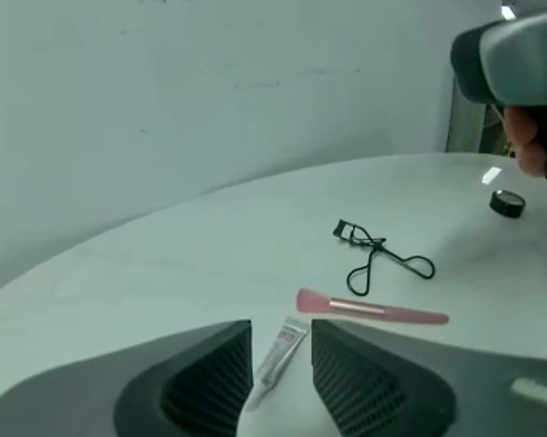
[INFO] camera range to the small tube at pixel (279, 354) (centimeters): 15.0
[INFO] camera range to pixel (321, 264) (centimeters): 22.1
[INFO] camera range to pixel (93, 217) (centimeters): 30.5
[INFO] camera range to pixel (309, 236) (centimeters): 26.0
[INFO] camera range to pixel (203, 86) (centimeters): 31.3
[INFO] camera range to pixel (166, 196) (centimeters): 35.4
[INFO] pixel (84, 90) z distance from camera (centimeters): 23.4
